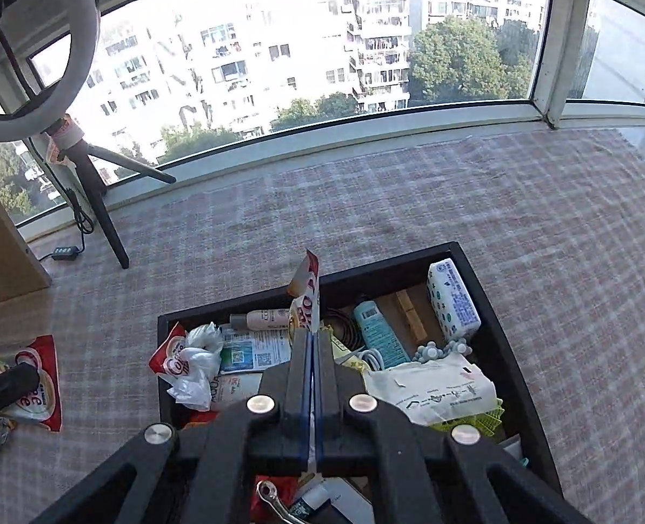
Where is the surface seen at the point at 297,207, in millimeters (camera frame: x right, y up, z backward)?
(-34, 73, -440)

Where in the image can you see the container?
(500, 324)

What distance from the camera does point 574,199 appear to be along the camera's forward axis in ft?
1.315

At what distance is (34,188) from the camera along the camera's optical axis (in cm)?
43.2

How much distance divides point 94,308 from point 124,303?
0.054 metres

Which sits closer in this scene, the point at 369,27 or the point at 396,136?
the point at 369,27

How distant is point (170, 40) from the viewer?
33.8cm

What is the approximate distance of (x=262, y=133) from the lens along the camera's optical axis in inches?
19.66

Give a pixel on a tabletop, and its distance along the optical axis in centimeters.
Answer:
(554,270), 34.2 centimeters

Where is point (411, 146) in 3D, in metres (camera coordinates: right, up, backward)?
(0.142, 0.182, -0.492)

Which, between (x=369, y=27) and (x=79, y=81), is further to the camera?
(x=369, y=27)

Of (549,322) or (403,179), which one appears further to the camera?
(403,179)

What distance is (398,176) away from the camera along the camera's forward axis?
0.455 meters

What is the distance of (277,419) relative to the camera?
7.7 cm

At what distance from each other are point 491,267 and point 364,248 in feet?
0.509

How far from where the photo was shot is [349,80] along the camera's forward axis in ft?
1.492

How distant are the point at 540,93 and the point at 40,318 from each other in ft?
3.178

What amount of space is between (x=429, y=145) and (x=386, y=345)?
338 millimetres

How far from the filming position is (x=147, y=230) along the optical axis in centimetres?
44.9
